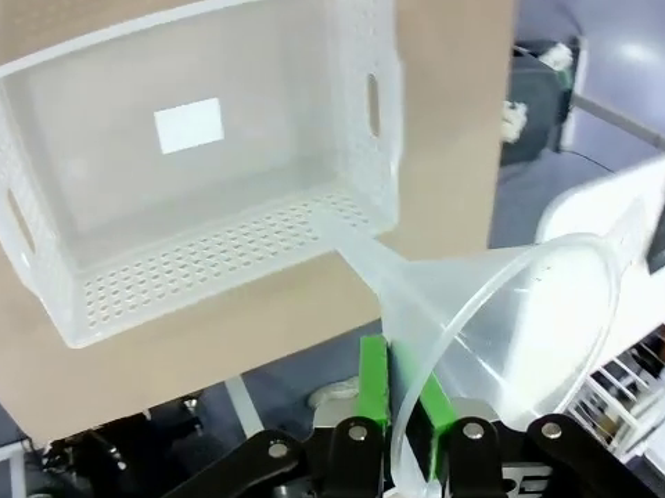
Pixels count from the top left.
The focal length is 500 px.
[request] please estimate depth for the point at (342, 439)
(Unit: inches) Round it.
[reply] 4 in
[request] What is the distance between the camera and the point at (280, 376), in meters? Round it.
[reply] 1.75 m
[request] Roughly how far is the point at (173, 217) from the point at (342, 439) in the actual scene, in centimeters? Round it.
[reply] 35 cm
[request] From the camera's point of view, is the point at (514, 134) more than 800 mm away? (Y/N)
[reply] Y
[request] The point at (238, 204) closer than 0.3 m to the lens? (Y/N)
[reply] N
